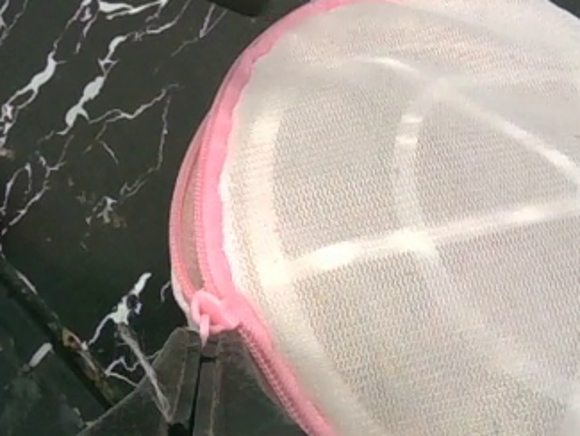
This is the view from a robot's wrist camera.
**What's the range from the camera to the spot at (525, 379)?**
Somewhere near 14.7 cm.

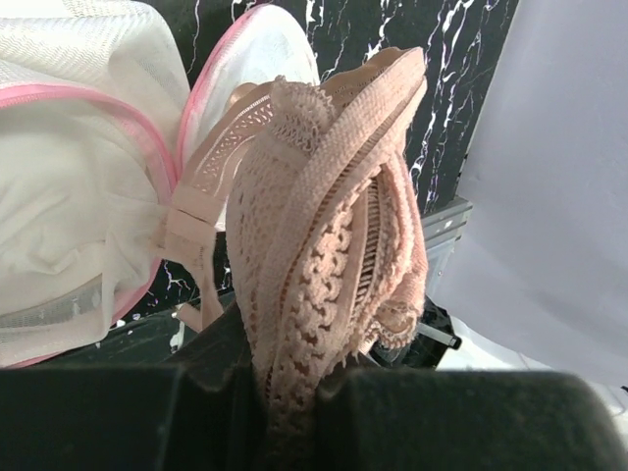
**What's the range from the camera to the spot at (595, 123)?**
Somewhere near 54.6 cm.

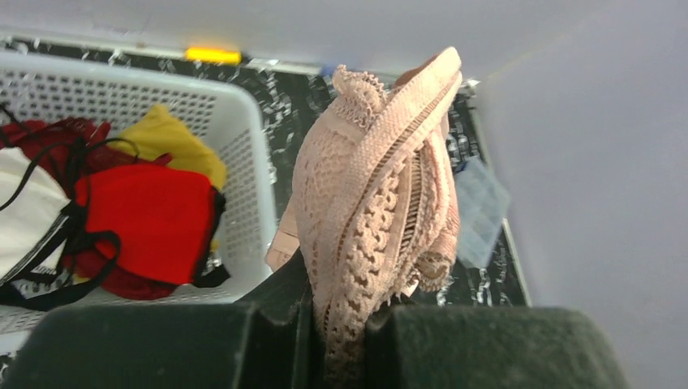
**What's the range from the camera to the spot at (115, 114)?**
Somewhere near 40.8 cm.

